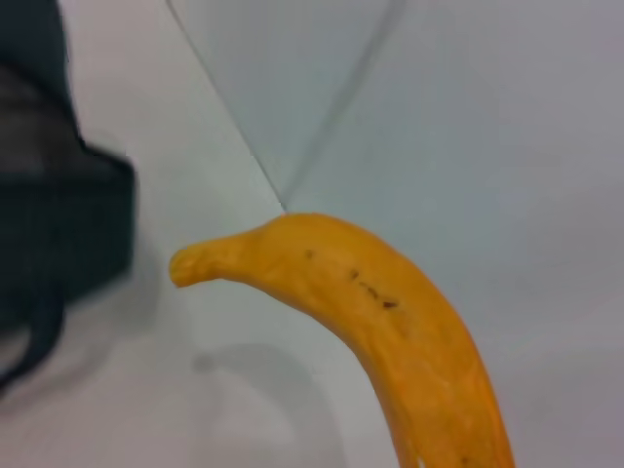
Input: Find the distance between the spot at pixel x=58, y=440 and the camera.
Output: 36.7 centimeters
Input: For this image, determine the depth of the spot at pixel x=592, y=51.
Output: 29.1 centimeters
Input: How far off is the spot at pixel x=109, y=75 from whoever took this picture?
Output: 54.2 centimeters
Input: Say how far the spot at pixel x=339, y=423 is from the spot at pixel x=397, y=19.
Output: 29.8 centimeters
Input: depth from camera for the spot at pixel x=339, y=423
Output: 46.1 centimeters
